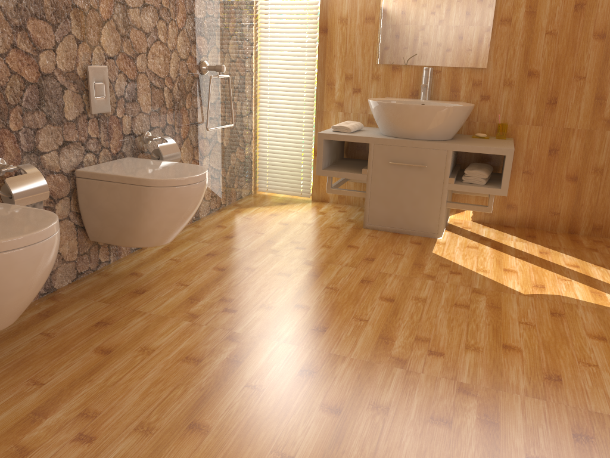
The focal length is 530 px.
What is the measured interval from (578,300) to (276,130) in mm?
2325

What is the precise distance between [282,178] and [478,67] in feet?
5.08

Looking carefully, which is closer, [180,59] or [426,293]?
[426,293]

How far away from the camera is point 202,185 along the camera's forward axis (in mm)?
2284

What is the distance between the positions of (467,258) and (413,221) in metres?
0.45

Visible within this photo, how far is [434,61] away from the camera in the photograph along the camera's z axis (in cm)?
337

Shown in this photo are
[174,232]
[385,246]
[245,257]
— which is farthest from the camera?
[385,246]

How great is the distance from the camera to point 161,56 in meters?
2.71

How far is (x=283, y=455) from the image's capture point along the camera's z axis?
1389 millimetres

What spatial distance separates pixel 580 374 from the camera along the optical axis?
71.3 inches

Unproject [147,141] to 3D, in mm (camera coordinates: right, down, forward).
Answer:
(-798, -442, 2677)

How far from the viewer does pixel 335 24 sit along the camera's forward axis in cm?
352

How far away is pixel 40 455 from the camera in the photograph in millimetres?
1358

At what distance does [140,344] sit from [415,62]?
8.17 ft

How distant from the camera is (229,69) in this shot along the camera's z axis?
3.40 metres

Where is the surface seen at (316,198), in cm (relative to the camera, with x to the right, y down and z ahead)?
(8, -22, 391)

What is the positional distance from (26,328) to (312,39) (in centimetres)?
259

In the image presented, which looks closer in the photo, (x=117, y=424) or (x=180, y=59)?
(x=117, y=424)

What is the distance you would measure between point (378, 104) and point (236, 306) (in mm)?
1561

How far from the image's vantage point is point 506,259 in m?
2.87

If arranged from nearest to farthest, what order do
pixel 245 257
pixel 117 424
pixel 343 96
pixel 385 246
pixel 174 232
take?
pixel 117 424 < pixel 174 232 < pixel 245 257 < pixel 385 246 < pixel 343 96

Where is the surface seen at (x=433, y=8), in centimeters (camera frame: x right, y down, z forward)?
(80, -137, 328)

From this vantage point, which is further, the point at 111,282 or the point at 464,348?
the point at 111,282
